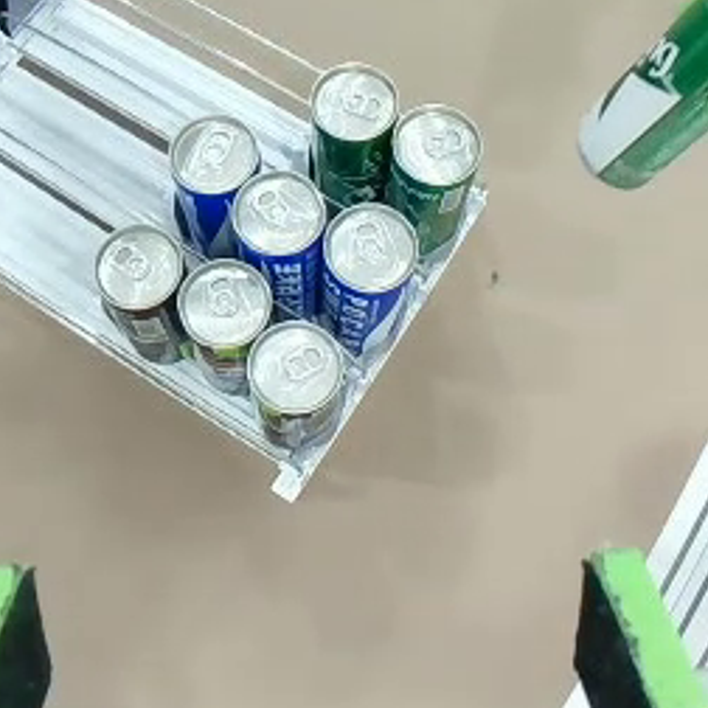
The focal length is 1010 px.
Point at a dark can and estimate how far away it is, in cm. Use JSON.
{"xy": [136, 262], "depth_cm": 56.1}
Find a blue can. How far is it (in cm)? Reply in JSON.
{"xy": [369, 248], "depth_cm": 54.5}
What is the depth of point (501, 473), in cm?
64.3
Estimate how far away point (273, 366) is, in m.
0.537
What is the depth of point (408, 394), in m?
0.662
